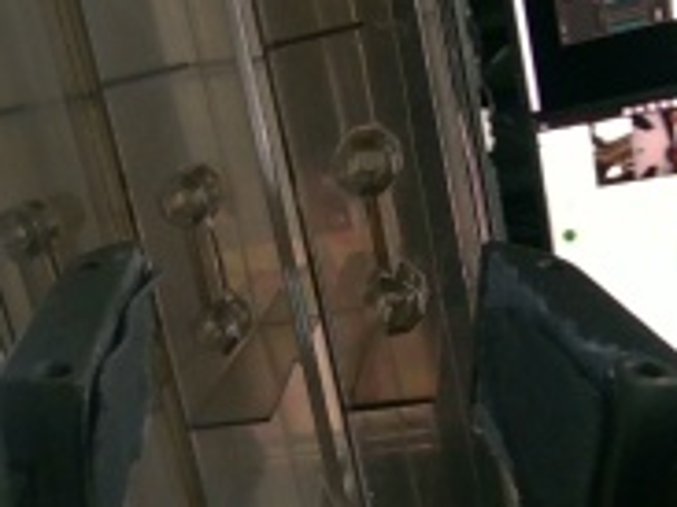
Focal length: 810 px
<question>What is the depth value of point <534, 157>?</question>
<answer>Roughly 165.5 cm</answer>
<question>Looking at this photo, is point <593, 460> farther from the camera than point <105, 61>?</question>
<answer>No</answer>
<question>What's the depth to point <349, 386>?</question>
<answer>Roughly 15.5 cm</answer>
